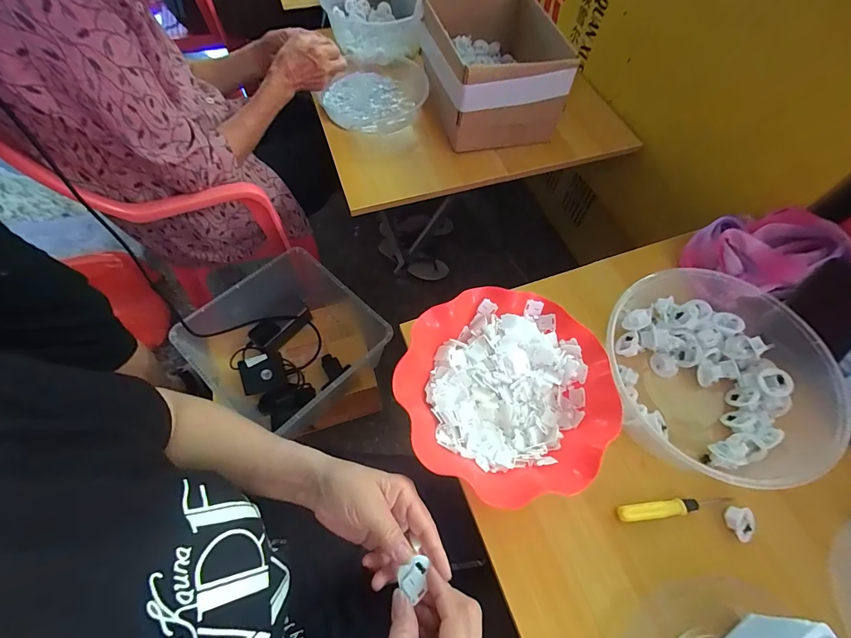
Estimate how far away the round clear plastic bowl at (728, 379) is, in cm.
44.7
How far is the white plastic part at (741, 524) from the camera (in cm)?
38.2
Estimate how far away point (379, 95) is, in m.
0.781
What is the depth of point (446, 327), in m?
0.386
